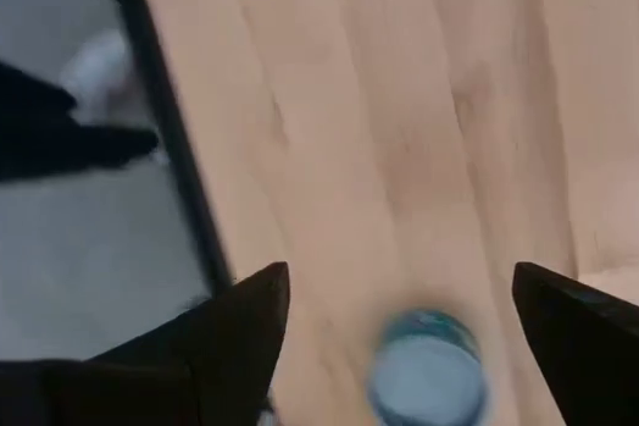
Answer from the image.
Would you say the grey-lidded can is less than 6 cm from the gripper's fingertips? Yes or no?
no

